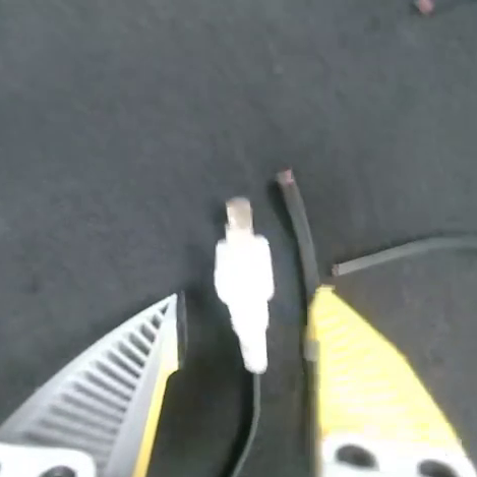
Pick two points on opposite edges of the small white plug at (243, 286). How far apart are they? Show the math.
Real size ~ 1.7 cm
Opposite edges: (215, 286), (274, 286)
Size in the image = 274 - 215 = 59 px
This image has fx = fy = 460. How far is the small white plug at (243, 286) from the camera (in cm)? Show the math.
Distance = focal length * real size / size in the image = 460 * 1.7 / 59 = 13.3 cm
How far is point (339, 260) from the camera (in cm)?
15.5
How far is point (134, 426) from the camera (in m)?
0.087
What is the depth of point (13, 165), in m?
0.114
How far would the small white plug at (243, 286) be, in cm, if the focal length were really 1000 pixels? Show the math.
Distance = focal length * real size / size in the image = 1000 * 1.7 / 59 = 28.8 cm
